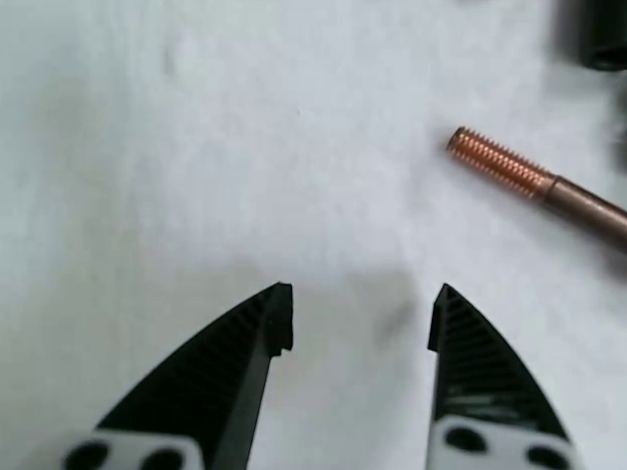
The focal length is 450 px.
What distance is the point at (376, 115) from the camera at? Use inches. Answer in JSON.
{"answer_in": 5}
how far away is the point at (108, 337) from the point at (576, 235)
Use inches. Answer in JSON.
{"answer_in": 6}
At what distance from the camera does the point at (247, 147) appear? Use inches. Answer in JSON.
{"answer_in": 6}
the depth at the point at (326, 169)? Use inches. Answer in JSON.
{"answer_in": 5}
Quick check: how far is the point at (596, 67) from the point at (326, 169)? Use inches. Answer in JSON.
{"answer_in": 3}
